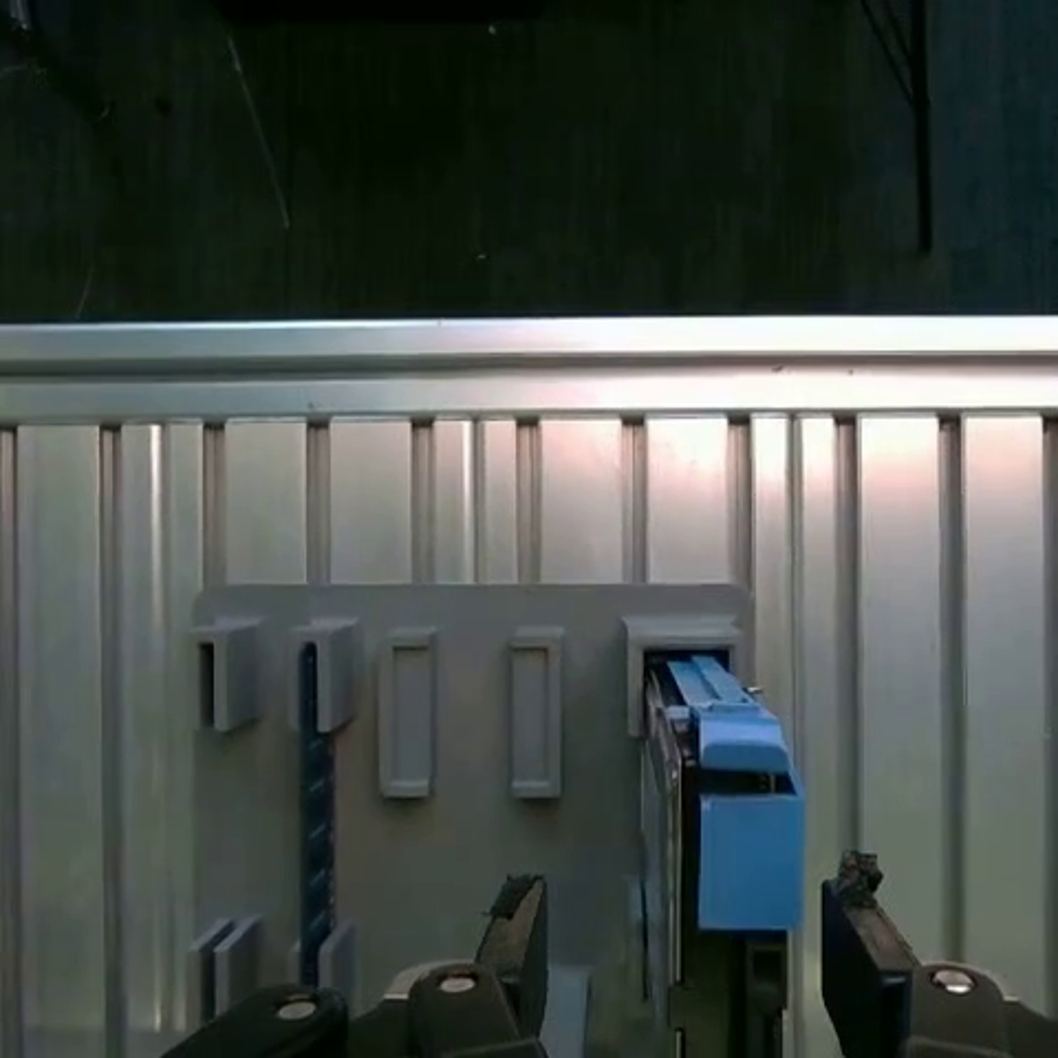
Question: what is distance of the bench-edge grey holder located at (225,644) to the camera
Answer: 30 centimeters

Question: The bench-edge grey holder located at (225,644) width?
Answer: 2 centimeters

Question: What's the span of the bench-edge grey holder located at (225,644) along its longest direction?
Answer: 4 centimeters

